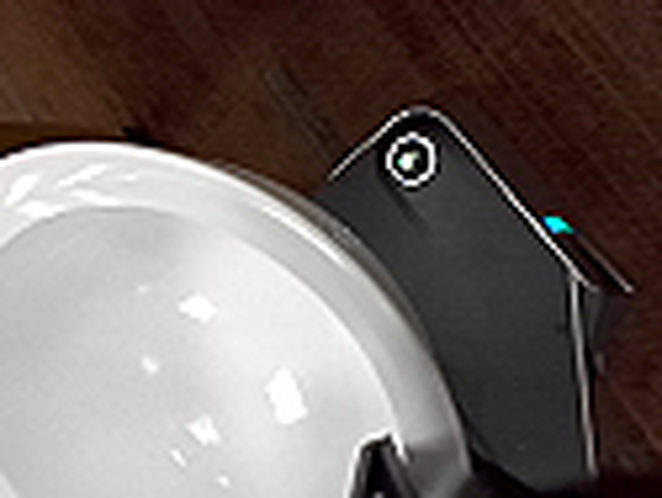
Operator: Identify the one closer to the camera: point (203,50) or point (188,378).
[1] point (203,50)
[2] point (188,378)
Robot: 2
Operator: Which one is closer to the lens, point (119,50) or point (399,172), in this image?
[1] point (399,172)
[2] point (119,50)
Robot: 1
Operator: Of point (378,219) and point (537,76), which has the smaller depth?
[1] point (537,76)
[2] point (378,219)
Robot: 2
